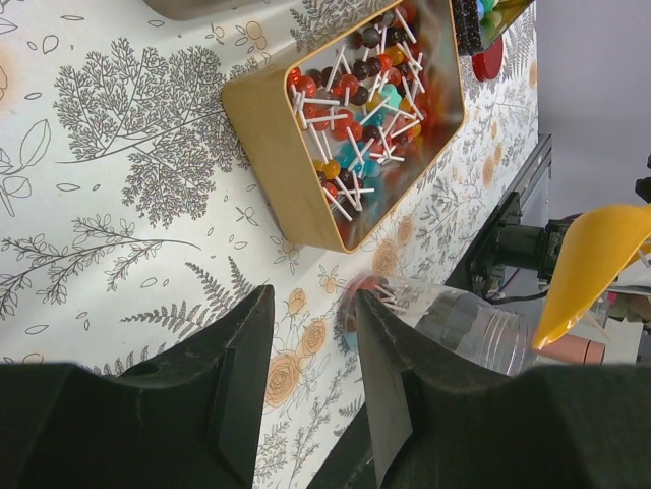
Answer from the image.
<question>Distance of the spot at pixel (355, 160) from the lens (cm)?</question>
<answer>Around 28.8 centimetres</answer>
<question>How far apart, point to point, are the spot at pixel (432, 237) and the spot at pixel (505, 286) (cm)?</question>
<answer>Around 28.3 centimetres</answer>
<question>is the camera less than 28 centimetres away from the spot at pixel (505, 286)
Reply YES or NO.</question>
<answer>NO</answer>
